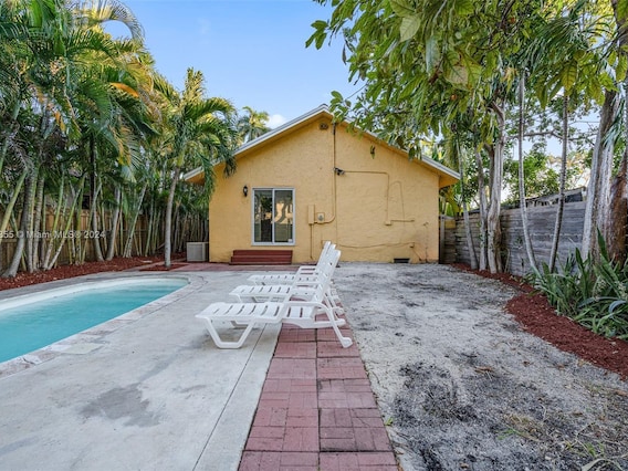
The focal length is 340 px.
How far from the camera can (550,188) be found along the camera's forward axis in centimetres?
1444

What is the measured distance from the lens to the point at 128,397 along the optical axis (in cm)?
244

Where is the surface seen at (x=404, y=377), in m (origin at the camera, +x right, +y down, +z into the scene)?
(0.74, 1.16, 2.77)

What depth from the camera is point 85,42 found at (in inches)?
266

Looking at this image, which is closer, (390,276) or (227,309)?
(227,309)

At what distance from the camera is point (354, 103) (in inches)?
135

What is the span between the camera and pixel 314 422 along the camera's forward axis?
6.88ft

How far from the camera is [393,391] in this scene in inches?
99.3

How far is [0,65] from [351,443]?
7.47 meters

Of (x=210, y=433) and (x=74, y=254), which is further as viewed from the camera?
(x=74, y=254)

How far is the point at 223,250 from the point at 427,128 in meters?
9.66

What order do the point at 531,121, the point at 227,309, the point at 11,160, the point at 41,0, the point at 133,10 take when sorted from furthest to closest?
the point at 531,121, the point at 133,10, the point at 11,160, the point at 41,0, the point at 227,309

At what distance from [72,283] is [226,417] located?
7.03 meters

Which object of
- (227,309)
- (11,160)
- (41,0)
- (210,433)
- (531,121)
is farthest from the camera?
(531,121)

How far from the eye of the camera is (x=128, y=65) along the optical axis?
8.04 metres

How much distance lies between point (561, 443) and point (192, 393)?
2358 millimetres

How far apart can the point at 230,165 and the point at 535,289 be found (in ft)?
29.3

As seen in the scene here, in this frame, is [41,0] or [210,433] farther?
[41,0]

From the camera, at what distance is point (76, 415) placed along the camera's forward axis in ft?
7.31

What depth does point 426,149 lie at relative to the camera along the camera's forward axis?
48.5 feet

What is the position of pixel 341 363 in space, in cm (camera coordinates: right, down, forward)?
(25, 115, 306)

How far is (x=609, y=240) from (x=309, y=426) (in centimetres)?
464

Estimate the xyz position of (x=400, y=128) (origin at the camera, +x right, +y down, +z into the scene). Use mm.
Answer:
(917, -1127, 3580)
